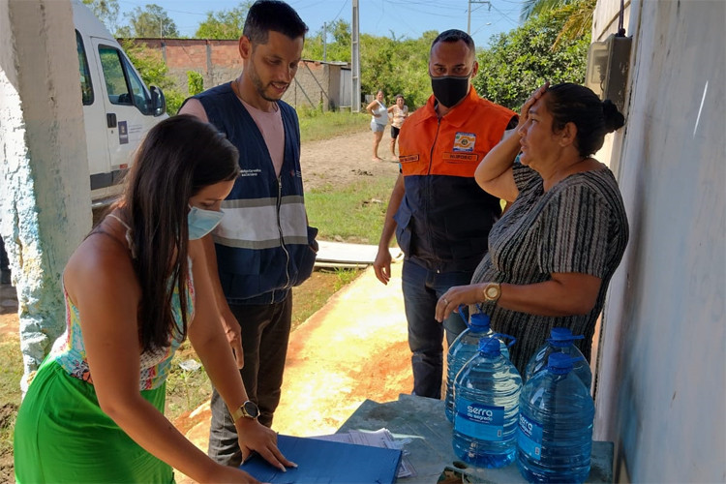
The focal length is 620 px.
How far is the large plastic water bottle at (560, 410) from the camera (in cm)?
157.5
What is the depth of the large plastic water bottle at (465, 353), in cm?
191.0
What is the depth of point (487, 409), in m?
1.66
